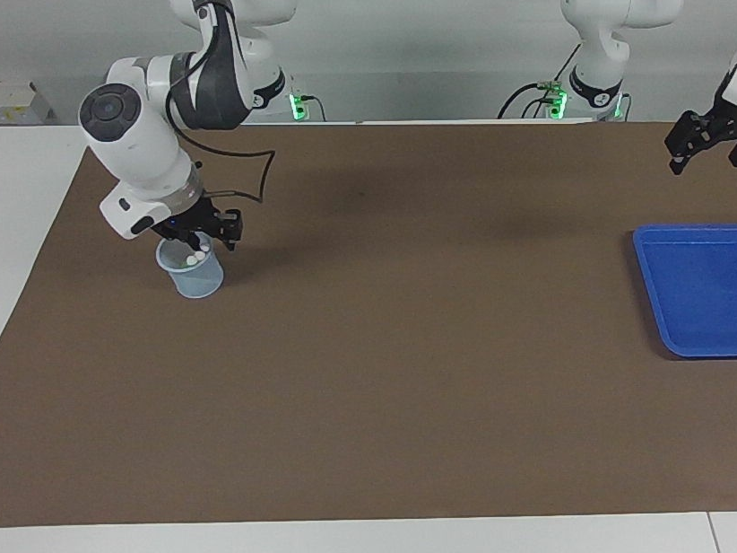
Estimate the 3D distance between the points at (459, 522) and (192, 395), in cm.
46.0
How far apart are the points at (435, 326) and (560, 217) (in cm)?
34.8
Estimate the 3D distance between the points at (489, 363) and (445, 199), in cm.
35.6
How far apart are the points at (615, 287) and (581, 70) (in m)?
0.558
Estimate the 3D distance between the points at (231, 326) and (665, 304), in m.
0.765
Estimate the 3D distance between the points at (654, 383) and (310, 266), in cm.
63.1
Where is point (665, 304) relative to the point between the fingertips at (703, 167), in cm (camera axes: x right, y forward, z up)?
3.6, 21.1, -22.1
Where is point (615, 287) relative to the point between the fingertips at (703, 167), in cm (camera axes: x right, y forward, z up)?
-4.4, 23.9, -19.3
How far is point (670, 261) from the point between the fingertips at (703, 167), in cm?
31.4
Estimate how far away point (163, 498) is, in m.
0.795
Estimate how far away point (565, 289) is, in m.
1.007
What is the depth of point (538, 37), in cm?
180.9
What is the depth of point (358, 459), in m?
0.830
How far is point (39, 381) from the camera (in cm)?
88.8
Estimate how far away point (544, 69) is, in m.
1.914
